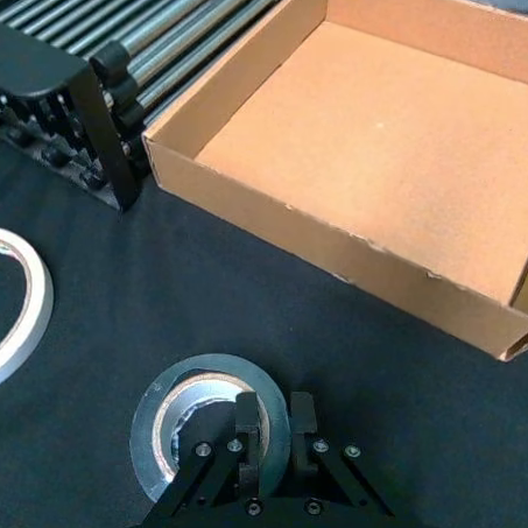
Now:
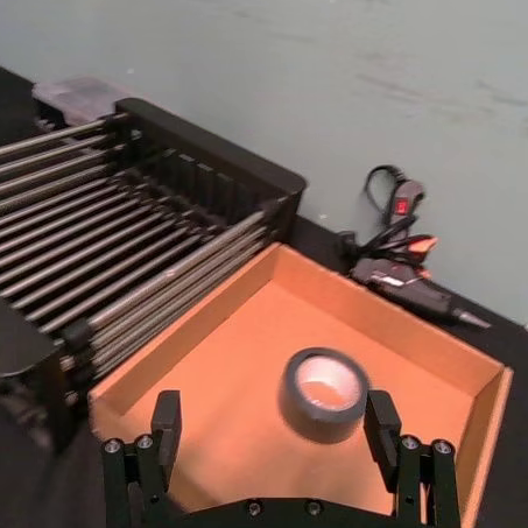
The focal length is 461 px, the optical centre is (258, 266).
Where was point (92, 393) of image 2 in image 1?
[145, 134]
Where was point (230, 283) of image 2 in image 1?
[277, 13]
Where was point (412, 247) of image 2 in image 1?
out of view
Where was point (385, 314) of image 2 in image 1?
[470, 20]
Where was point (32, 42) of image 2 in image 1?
out of view
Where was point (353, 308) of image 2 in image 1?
[429, 25]
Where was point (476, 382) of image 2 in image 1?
out of view
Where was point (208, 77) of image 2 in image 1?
out of view
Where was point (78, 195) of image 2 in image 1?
out of view
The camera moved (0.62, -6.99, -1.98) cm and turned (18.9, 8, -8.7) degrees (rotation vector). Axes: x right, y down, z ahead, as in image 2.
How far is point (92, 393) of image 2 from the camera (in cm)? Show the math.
Same point in image 1: (145, 134)
Lens distortion: small
With the camera's turn undone = (145, 134) rotated by (-18.9, -8, 8.7) degrees = (90, 267)
Shift in y = 267 - 393 = -126 px
Pixels from centre = 267 - 266 = 1 px
Depth = (focal length * move down - pixels from centre * move ahead) / shift = (461 * (-6.99) - 1 * (-1.98)) / (-126) = (-3222.39 - (-1.98)) / (-126) = -3220.41 / (-126) = 25.6 cm
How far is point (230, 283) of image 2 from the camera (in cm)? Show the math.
Same point in image 1: (277, 13)
Lens distortion: small
With the camera's turn undone = (277, 13) rotated by (-18.9, -8, 8.7) degrees = (237, 186)
Shift in y = 186 - 283 = -97 px
Pixels from centre = 186 - 266 = -80 px
Depth = (focal length * move down - pixels from centre * move ahead) / shift = (461 * (-6.99) - (-80) * (-1.98)) / (-97) = (-3222.39 - 158.4) / (-97) = -3380.79 / (-97) = 34.9 cm
